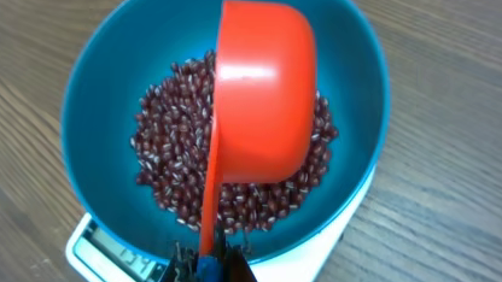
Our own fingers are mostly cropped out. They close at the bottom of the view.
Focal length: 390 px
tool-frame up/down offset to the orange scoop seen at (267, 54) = 44 mm up.
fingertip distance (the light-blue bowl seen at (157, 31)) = 188 mm.
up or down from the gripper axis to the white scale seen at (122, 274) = Down.
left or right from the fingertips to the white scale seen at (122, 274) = Left.
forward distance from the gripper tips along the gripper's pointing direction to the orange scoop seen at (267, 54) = 37 mm.
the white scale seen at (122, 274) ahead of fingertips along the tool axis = 124 mm.
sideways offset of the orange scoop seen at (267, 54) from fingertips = 13 mm to the right.
